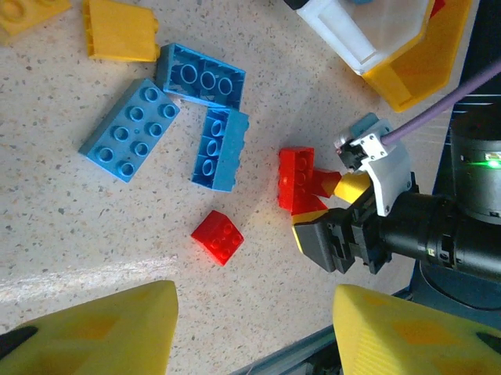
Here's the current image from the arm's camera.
will need to grip the small red lego seen at [216, 234], how wide is it
(in cm)
Approximately 4.1 cm.

how long is the thing, the blue brick seen at [129, 132]
(in cm)
I'd say 6.3 cm.

Distance of the small red lego seen at [216, 234] from the lens (cm)?
25.9 cm or so.

